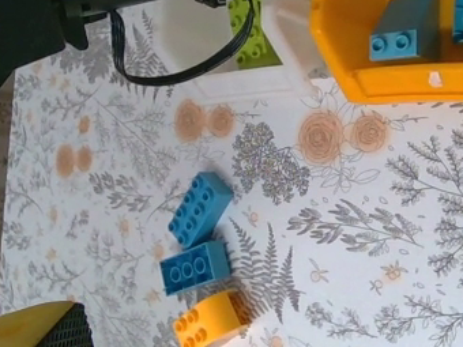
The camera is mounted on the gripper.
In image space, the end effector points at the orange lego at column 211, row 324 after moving down.
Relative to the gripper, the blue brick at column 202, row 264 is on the left.
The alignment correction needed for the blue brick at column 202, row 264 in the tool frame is 0.063 m left and 0.228 m down.
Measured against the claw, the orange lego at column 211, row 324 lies left.
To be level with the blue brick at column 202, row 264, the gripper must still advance 0.286 m.
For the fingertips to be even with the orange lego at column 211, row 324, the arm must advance 0.237 m.
